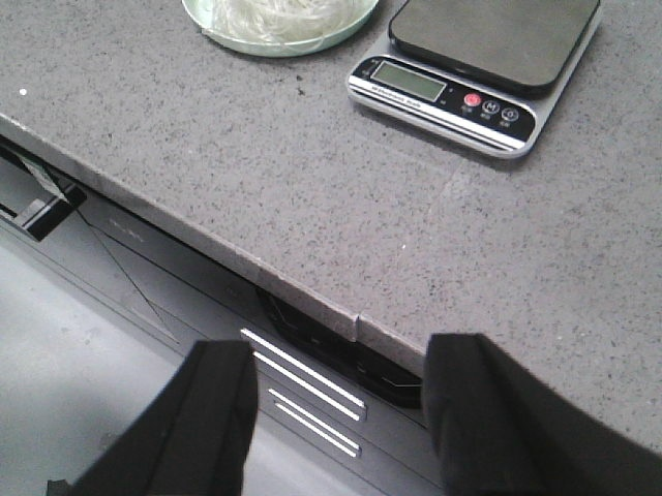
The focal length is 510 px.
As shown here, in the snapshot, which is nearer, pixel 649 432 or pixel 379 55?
pixel 649 432

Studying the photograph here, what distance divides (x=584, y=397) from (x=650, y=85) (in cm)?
27.2

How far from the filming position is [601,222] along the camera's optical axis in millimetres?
342

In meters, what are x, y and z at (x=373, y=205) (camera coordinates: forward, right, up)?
(0.354, 0.032, 0.022)

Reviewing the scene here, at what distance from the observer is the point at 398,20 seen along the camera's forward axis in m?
0.406

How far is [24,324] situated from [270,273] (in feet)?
3.815

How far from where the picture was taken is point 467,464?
81mm

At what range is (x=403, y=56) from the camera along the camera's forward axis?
40.3cm

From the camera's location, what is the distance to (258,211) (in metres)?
0.354

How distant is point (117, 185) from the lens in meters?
0.373

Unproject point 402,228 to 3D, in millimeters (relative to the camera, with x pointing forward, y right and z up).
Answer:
(343, 51, 5)

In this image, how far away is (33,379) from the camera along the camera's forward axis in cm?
117.1

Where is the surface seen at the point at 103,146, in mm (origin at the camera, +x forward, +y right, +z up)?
(390, -170, 68)

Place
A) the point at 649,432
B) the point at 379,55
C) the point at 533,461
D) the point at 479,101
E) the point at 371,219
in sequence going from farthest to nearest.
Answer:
the point at 379,55 → the point at 479,101 → the point at 371,219 → the point at 649,432 → the point at 533,461

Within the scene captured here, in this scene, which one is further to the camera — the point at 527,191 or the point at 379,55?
the point at 379,55

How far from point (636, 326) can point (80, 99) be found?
0.433m

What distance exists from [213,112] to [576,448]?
1.248 ft

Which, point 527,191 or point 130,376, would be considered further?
point 130,376

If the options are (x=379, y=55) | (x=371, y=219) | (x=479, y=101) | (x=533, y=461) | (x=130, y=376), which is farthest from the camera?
(x=130, y=376)

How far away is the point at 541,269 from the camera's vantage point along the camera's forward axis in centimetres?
32.5

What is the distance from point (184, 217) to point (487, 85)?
0.241 m

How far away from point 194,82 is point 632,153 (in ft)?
1.125

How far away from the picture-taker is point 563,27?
39.6 cm
